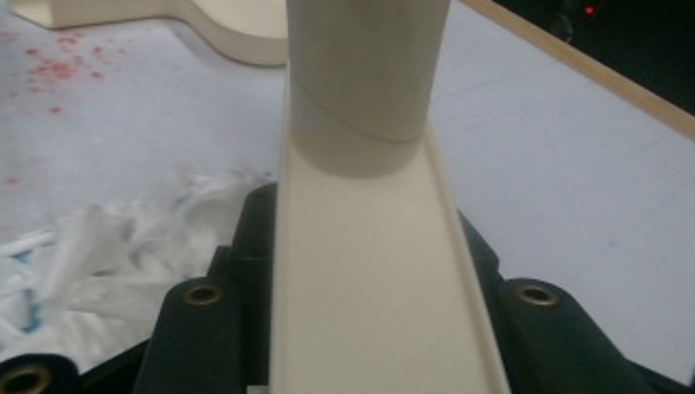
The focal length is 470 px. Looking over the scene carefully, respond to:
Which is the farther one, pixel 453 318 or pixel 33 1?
pixel 33 1

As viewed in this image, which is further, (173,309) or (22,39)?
(22,39)

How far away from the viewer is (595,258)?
21.3 cm

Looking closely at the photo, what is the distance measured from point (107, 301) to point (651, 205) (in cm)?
26.1

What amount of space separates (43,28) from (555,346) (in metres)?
0.276

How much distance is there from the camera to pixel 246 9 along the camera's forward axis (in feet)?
0.995

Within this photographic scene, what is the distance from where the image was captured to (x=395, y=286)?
7.6cm

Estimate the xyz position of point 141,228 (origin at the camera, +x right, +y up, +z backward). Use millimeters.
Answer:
(-74, -12, -161)

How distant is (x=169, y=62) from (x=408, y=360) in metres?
0.222

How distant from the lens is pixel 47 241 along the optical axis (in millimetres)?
147

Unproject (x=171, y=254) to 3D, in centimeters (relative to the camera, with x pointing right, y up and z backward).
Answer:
(-6.0, -2.0, -15.3)

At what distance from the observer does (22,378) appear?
0.057 meters

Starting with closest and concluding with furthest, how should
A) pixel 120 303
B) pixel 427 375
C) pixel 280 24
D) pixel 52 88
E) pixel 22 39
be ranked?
pixel 427 375 → pixel 120 303 → pixel 52 88 → pixel 22 39 → pixel 280 24

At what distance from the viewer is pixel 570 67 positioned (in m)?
0.365

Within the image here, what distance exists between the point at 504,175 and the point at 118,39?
216 millimetres

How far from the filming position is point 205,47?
25.8 cm

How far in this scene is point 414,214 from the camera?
8.8cm

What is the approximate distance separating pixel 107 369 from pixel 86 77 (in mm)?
193

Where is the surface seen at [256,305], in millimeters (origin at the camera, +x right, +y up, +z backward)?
(-15, -18, -77)

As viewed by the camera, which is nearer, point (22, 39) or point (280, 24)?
point (22, 39)

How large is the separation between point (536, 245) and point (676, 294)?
6.2 cm

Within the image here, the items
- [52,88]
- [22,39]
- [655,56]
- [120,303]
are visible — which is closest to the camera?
[120,303]

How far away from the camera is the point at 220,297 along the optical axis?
7.1cm
